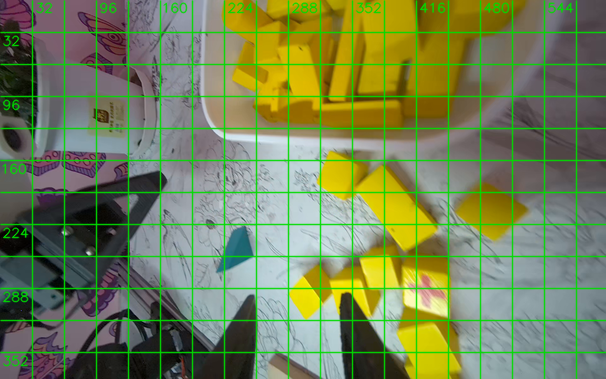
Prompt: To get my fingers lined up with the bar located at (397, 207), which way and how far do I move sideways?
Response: 3.1 inches right.

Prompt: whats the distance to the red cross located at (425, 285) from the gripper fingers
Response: 4.1 inches.

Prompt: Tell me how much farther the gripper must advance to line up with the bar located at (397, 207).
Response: 3.2 inches.

